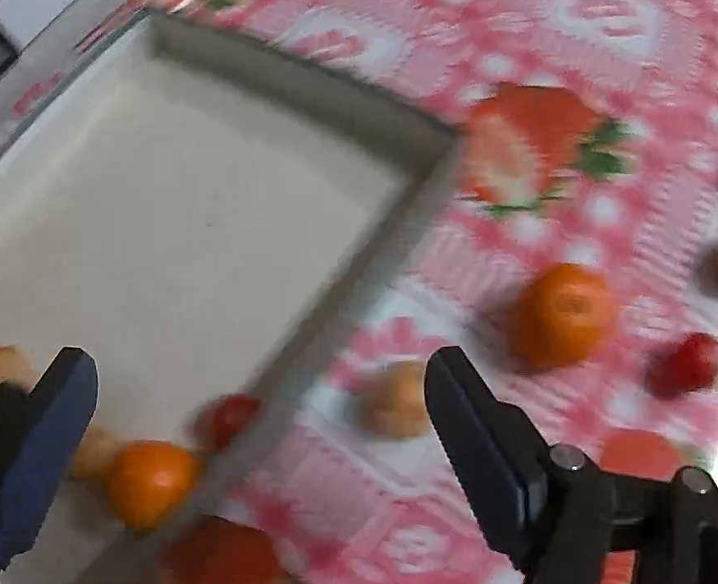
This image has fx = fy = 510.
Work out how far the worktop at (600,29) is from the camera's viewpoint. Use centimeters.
roughly 24.1 cm
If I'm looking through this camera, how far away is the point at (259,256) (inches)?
roughly 8.3 in
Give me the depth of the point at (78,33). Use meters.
roughly 1.173 m
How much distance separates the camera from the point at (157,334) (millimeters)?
roughly 203 mm
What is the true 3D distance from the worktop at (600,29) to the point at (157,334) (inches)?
roughly 11.3 in
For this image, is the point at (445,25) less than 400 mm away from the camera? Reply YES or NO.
YES
